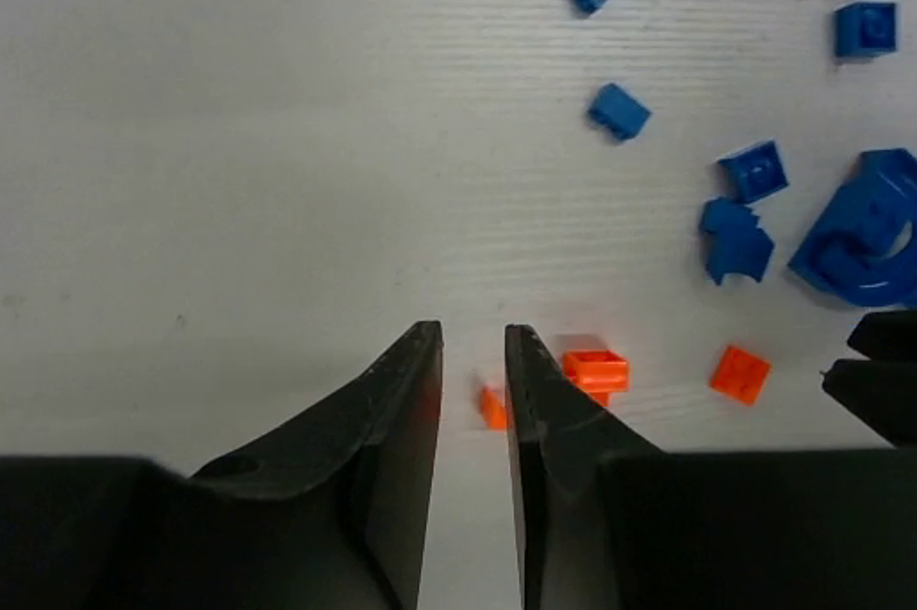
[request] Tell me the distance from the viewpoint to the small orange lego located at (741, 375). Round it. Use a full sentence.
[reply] The small orange lego located at (741, 375) appears at a camera distance of 9 inches.
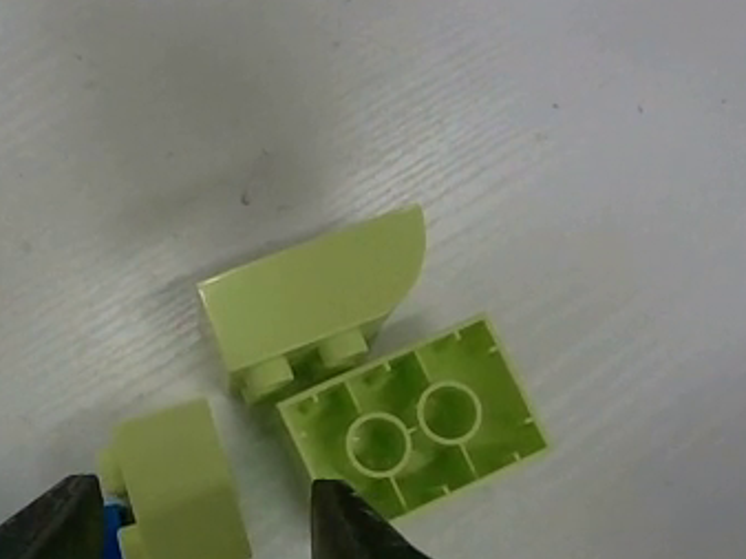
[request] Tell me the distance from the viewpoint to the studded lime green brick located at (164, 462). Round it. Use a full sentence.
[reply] The studded lime green brick located at (164, 462) appears at a camera distance of 6 inches.
